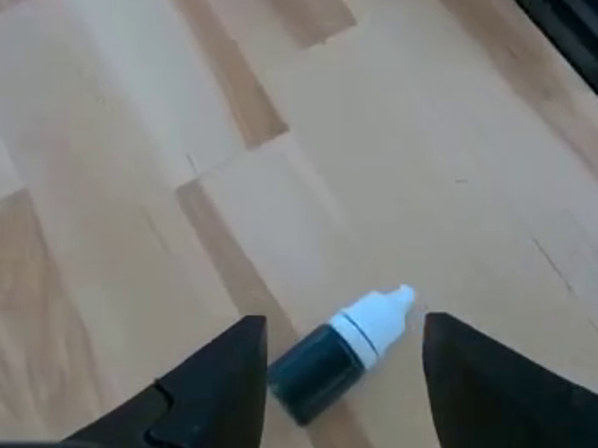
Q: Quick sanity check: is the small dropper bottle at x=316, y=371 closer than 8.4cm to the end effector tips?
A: Yes
